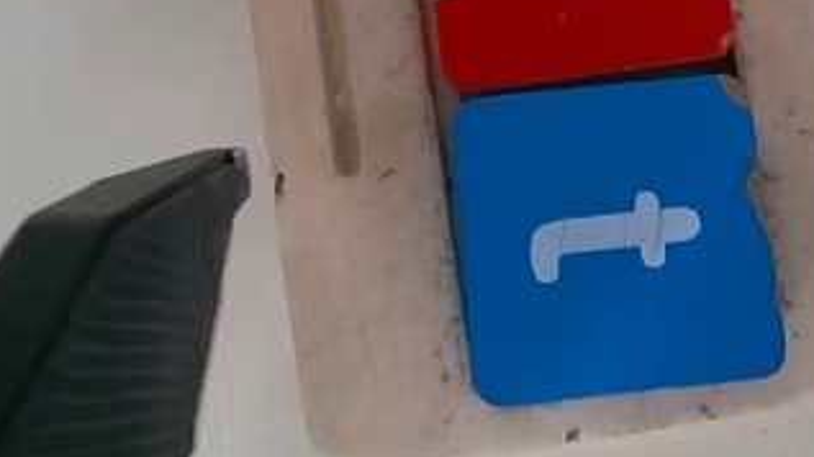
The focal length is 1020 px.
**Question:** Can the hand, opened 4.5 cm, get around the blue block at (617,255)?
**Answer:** yep

